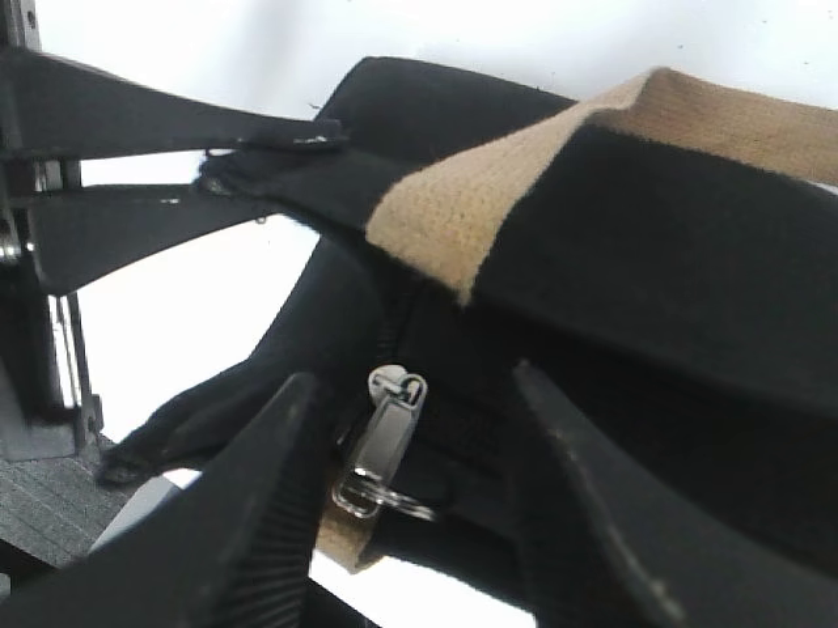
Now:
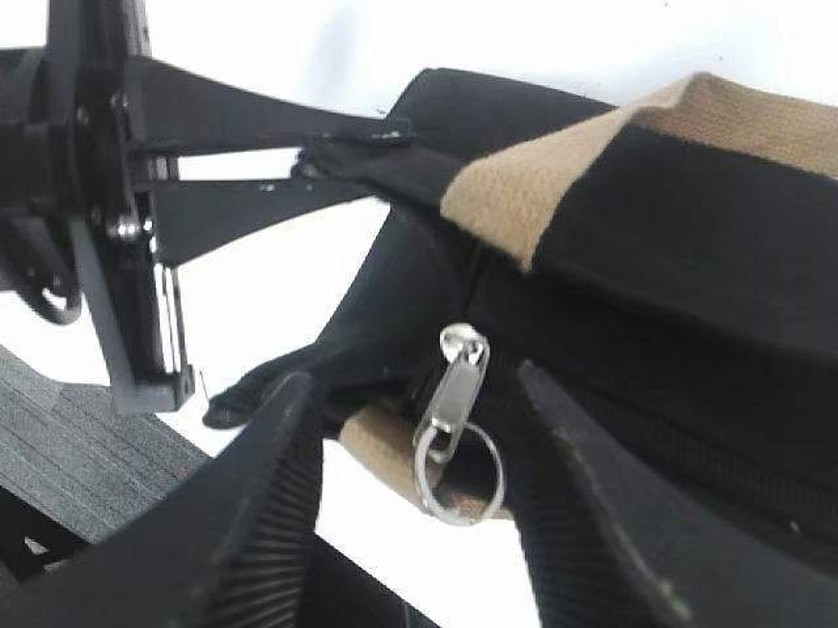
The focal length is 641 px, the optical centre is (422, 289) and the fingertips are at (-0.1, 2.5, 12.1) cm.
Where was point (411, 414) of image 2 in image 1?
[339, 459]
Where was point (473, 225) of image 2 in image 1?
[404, 254]
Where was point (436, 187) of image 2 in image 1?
[362, 209]
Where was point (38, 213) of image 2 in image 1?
out of view
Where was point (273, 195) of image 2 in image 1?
[176, 210]
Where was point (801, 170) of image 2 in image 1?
[763, 171]
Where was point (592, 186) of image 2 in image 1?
[539, 203]
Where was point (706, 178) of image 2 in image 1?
[664, 184]
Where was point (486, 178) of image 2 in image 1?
[418, 198]
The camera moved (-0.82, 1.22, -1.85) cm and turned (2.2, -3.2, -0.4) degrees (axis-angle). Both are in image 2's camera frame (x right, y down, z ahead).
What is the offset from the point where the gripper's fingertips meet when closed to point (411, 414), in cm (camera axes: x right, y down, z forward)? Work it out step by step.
Match in image 1: (339, 459)
Lens distortion: small
Without the rotation = (339, 459) rotated by (-2.2, 3.2, 0.4) degrees = (373, 484)
Shift in y = 484 - 414 = 70 px
Pixels from centre = 484 - 289 = 195 px
Depth = (focal length * move down - pixels from centre * move ahead) / shift = (641 * 1.22 - 195 * (-1.85)) / 70 = (782.02 - (-360.75)) / 70 = 1142.77 / 70 = 16.3 cm
Right of the camera = (x - centre x) * depth / focal length = (411 - 422) * 16.3 / 641 = -0.3 cm
Down from the camera = (y - centre y) * depth / focal length = (414 - 289) * 16.3 / 641 = 3.2 cm
Offset = (right, down, depth) - fingertips = (-0.3, 3.2, 16.3) - (-0.1, 2.5, 12.1) = (-0.2, 0.7, 4.2) cm
Between the fingers? no
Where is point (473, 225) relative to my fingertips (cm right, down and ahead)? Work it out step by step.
Match in image 1: (404, 254)
Lens distortion: small
Without the rotation = (404, 254) rotated by (-2.2, 3.2, 0.4) degrees = (440, 279)
Shift in y = 279 - 225 = 54 px
Pixels from centre = 279 - 289 = -10 px
Depth = (focal length * move down - pixels from centre * move ahead) / shift = (641 * 1.22 - (-10) * (-1.85)) / 54 = (782.02 - 18.5) / 54 = 763.52 / 54 = 14.1 cm
Right of the camera = (x - centre x) * depth / focal length = (473 - 422) * 14.1 / 641 = 1.1 cm
Down from the camera = (y - centre y) * depth / focal length = (225 - 289) * 14.1 / 641 = -1.4 cm
Offset = (right, down, depth) - fingertips = (1.1, -1.4, 14.1) - (-0.1, 2.5, 12.1) = (1.2, -3.9, 2.0) cm
Between the fingers? no
